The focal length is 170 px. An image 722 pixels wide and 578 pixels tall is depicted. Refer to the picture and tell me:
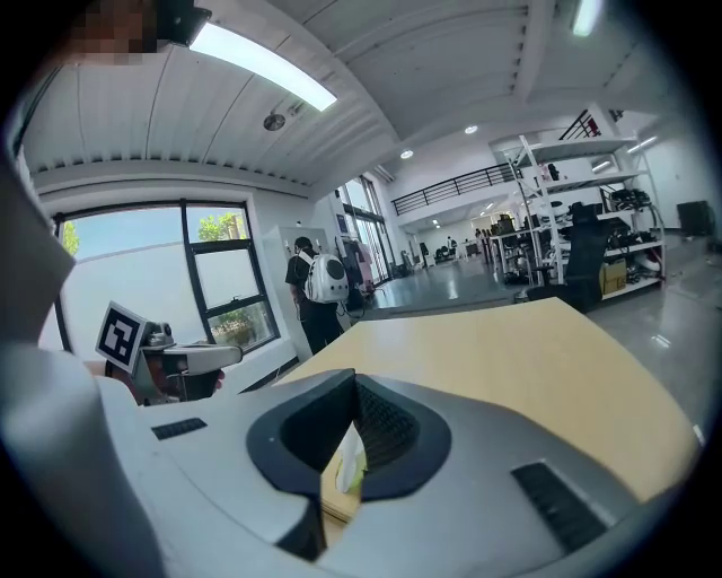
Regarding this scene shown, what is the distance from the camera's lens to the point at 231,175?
1.650 metres

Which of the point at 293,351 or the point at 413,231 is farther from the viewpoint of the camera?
the point at 413,231

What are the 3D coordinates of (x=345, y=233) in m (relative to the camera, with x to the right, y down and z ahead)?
(-0.302, -1.261, 3.693)

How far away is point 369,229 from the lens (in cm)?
463.9

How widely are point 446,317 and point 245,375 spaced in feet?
7.150

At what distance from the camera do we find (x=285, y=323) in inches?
85.90

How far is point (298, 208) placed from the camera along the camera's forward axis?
269.5cm

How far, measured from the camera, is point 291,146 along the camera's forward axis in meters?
1.695

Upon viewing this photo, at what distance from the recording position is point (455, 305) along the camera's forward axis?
7.080 ft

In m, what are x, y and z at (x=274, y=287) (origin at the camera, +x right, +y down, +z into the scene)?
(-1.124, -0.029, 2.130)

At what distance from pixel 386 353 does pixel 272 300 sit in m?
2.139

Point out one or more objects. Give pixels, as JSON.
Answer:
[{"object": "tissue", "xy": [352, 461]}]

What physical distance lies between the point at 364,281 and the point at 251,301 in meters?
2.116

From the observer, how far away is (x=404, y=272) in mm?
4811

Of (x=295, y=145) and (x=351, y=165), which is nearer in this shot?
(x=295, y=145)

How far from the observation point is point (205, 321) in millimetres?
1619

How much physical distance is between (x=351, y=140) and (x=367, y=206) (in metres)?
2.894

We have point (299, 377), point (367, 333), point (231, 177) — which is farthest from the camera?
point (231, 177)
